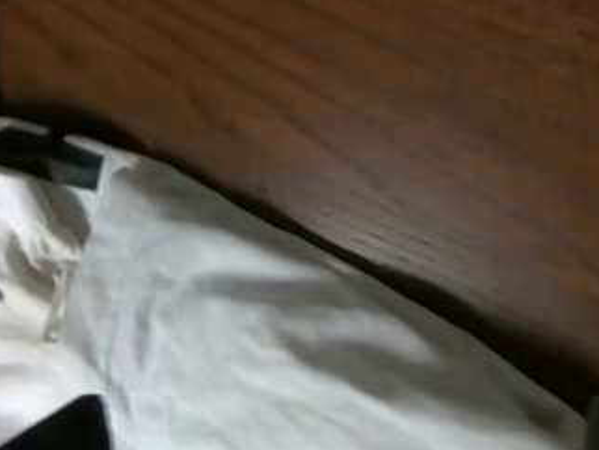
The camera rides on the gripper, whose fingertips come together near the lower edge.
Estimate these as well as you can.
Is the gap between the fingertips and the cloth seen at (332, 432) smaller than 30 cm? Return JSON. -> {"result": true}
